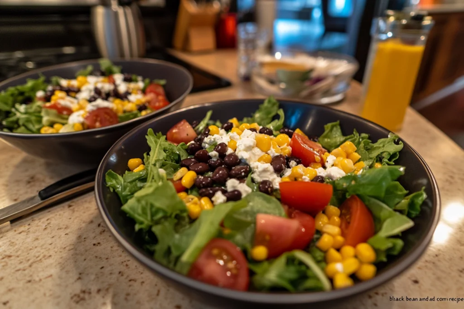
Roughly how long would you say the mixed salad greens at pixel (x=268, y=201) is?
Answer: 9.0 inches.
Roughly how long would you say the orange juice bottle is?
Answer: 5.4 inches.
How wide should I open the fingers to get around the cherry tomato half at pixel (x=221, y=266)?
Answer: 1.4 inches.
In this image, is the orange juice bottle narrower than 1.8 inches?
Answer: Nope.
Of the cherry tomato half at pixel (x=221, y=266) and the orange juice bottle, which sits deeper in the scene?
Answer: The orange juice bottle.
